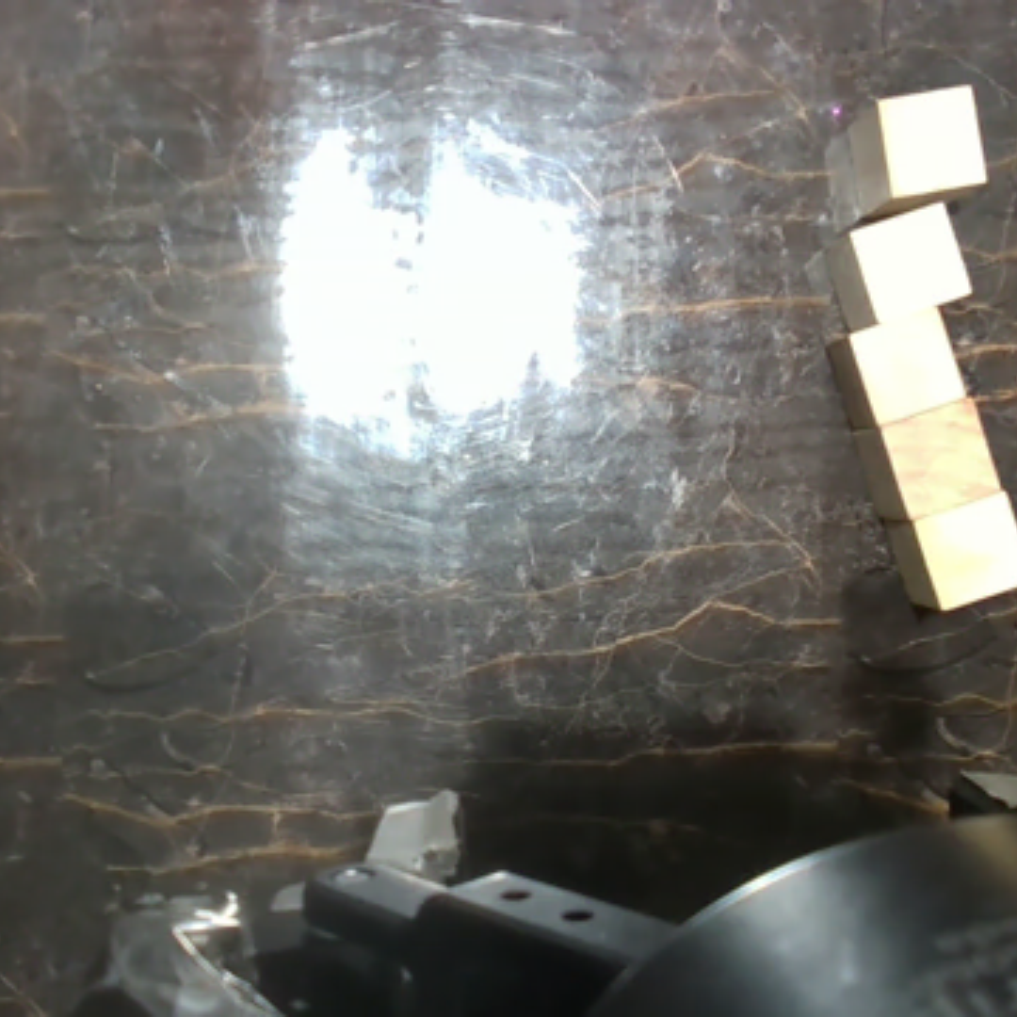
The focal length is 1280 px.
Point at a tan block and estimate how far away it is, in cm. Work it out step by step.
Position in the image: (905, 159)
Endpoints: (829, 170), (979, 140)
Size in the image = √((979 − 829)² + (170 − 140)²) = 153 px
Real size ≈ 4.8 cm
Depth = focal length × real size / size in the image = 1280 × 4.8 / 153 = 40.2 cm
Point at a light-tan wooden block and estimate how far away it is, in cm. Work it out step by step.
Position in the image: (925, 453)
Endpoints: (913, 418), (941, 509)
Size in the image = √((941 − 913)² + (509 − 418)²) = 95 px
Real size ≈ 3.0 cm
Depth = focal length × real size / size in the image = 1280 × 3.0 / 95 = 40.4 cm
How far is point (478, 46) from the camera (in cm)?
42.0
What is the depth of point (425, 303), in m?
0.42
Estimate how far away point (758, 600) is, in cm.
42.4
